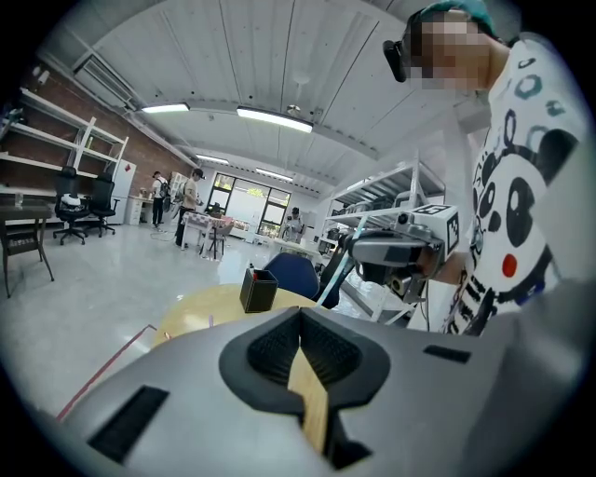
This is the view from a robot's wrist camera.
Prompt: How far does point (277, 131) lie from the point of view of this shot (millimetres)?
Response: 2645 mm

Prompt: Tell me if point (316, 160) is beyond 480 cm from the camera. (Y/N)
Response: N

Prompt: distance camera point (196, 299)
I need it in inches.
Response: 14.6 in

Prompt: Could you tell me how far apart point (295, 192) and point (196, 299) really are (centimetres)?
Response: 481.8 cm

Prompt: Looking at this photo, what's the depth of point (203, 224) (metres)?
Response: 2.477 m

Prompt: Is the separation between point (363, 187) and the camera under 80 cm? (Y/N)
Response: N

